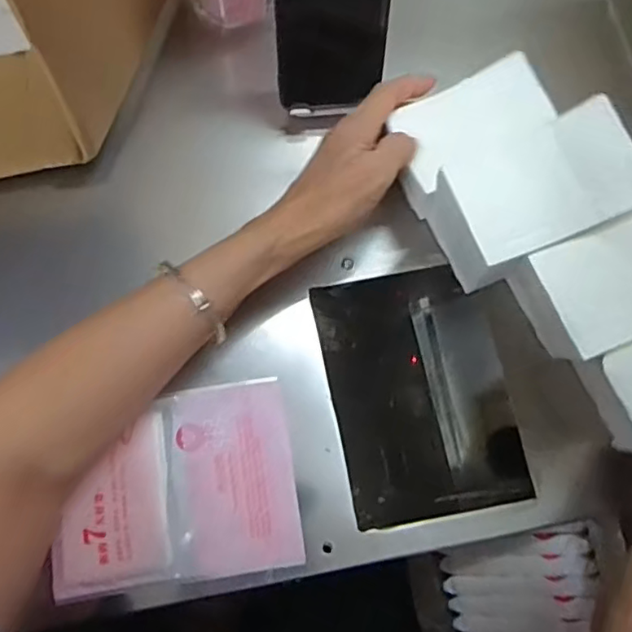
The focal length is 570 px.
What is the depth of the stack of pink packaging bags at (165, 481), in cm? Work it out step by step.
Edges: (51, 552), (300, 513)
True span: about 16.7 cm
Span in pixels = sqrt((300 - 51)^2 + (552 - 513)^2) = 252 px
Depth = focal length * true span / span in pixels = 570 * 16.7 / 252 = 37.8 cm
